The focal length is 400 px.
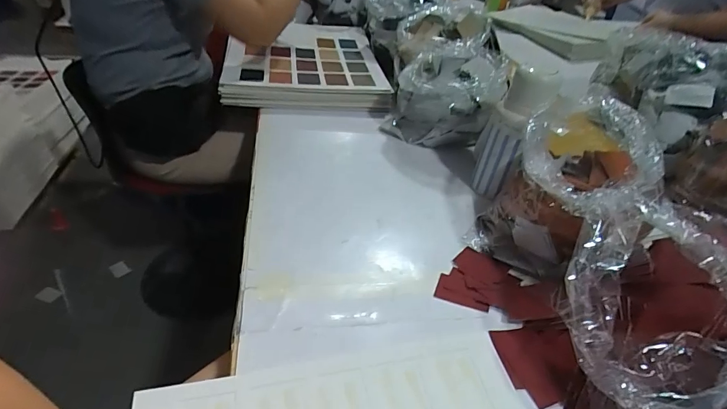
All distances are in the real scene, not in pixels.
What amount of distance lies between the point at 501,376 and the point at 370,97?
628mm

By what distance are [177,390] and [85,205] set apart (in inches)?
64.24

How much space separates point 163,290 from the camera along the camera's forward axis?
1.36m

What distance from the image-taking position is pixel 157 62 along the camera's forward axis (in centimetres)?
87.3

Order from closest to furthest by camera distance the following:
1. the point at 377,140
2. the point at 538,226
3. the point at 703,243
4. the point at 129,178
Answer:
1. the point at 703,243
2. the point at 538,226
3. the point at 377,140
4. the point at 129,178

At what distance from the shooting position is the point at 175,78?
88.9cm

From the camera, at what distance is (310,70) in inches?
36.72

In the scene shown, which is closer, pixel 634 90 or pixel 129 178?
pixel 634 90

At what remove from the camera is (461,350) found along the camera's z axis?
43.0cm

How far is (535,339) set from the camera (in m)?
0.46

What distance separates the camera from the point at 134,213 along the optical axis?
1520mm

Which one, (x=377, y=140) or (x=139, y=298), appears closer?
(x=377, y=140)

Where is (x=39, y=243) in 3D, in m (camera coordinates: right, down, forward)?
(-1.255, 0.150, 1.547)

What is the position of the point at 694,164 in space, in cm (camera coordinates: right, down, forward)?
(55.5, -6.8, 67.0)

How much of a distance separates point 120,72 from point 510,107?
0.81 metres

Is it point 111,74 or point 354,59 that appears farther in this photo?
point 354,59

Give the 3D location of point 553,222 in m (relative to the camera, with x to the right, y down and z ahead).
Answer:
(0.230, 0.022, 0.483)

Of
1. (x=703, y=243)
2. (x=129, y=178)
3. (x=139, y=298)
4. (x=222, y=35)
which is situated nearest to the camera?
(x=703, y=243)

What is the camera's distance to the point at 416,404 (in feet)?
1.25

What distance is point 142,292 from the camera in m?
1.36

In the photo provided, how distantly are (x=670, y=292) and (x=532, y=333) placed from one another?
0.466 ft

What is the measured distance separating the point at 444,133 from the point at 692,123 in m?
0.45

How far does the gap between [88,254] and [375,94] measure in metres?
1.29
